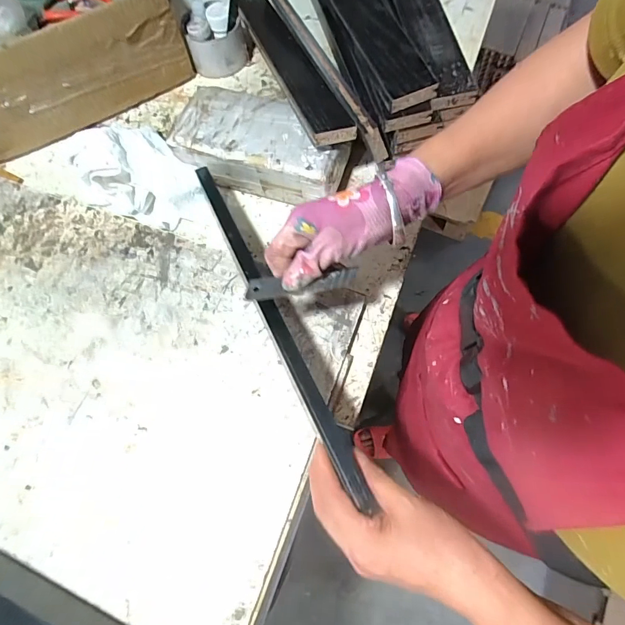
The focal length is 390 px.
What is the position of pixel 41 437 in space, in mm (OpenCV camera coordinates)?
(-275, 127, 396)

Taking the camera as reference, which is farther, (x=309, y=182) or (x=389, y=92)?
(x=309, y=182)

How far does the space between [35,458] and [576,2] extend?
2.57m

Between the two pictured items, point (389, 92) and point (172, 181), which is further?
point (172, 181)

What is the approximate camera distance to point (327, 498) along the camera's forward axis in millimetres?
284

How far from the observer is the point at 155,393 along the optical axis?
1.334 ft

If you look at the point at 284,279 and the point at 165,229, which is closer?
the point at 284,279

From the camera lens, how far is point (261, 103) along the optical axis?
469 mm

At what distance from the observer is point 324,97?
17.82 inches

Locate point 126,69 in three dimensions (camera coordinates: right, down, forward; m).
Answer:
(-0.252, -0.328, 0.527)

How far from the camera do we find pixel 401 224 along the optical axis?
0.31 metres

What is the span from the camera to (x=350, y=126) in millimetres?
418

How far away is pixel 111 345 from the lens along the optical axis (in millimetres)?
426

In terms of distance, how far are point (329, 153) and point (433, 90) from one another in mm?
122

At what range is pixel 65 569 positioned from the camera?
0.35m

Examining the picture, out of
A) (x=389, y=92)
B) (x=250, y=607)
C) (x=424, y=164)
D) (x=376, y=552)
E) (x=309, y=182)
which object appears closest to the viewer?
(x=376, y=552)

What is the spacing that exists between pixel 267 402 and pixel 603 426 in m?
0.29

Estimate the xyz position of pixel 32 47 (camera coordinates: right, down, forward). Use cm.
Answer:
(-32.8, -31.0, 45.7)

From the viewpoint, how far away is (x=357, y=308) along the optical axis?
1.385ft

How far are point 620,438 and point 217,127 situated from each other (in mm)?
475

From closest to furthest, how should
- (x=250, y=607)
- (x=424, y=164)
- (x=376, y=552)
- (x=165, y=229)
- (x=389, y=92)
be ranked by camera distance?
1. (x=376, y=552)
2. (x=424, y=164)
3. (x=250, y=607)
4. (x=389, y=92)
5. (x=165, y=229)

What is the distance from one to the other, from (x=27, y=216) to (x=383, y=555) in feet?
1.81

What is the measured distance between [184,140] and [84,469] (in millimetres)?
374
